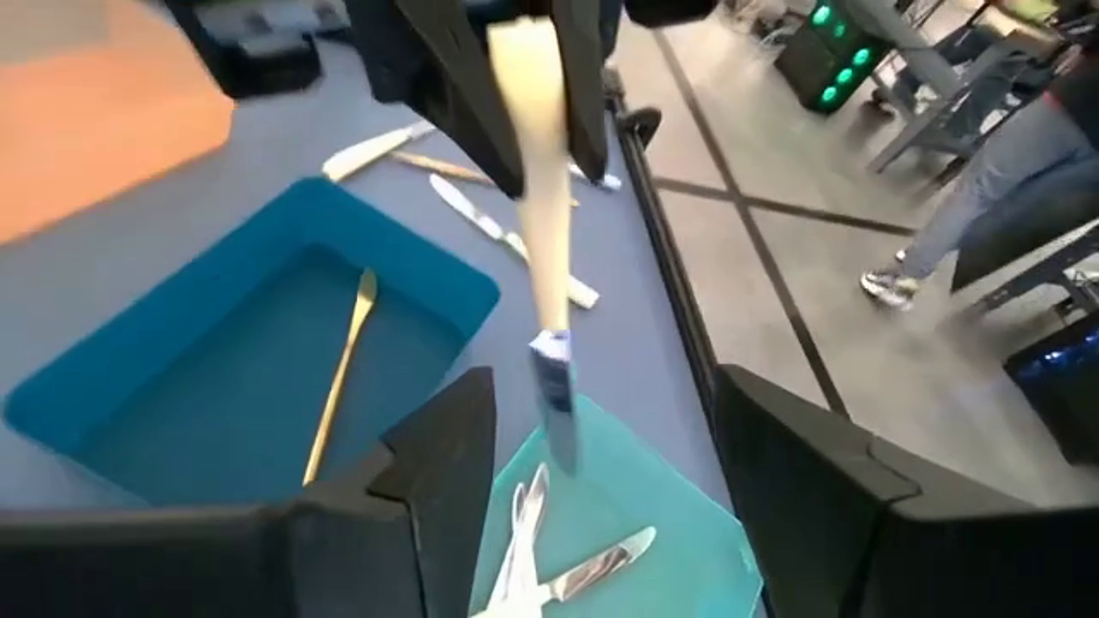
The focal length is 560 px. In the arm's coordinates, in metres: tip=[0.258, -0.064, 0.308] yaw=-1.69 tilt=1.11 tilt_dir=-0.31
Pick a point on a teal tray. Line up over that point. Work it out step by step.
Teal tray: pixel (177, 402)
Going straight down, the gripper lands: below the image
Error right in the image ≈ -0.164 m
Error up in the image ≈ 0.141 m
Image right, in the arm's axes = (cos(yaw), sin(yaw)) = (cos(-1.69), sin(-1.69)) = (-0.119, -0.993)
Image up, in the arm's axes = (-sin(yaw), cos(yaw)) = (0.993, -0.119)
Move = error right × image right + error up × image up = -0.164 × (-0.119, -0.993) + 0.141 × (0.993, -0.119) = (0.160, 0.146) m
Target = tip + move = (0.258, -0.064) + (0.160, 0.146) = (0.418, 0.082) m
Length of the move = √(0.160² + 0.146²) = 0.217 m
Lined up before the move (within 0.02 m)? 0.217 ≥ 0.02, so no
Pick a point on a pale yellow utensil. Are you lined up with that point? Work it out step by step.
Pale yellow utensil: pixel (368, 282)
Going straight down, the gripper lands: below the image
Error right in the image ≈ -0.066 m
Error up in the image ≈ 0.274 m
Image right, in the arm's axes = (cos(yaw), sin(yaw)) = (cos(-1.69), sin(-1.69)) = (-0.119, -0.993)
Image up, in the arm's axes = (-sin(yaw), cos(yaw)) = (0.993, -0.119)
Move = error right × image right + error up × image up = -0.066 × (-0.119, -0.993) + 0.274 × (0.993, -0.119) = (0.280, 0.033) m
Target = tip + move = (0.258, -0.064) + (0.280, 0.033) = (0.538, -0.031) m
Length of the move = √(0.280² + 0.033²) = 0.282 m
Lined up (within 0.02 m)? 0.282 ≥ 0.02, so no
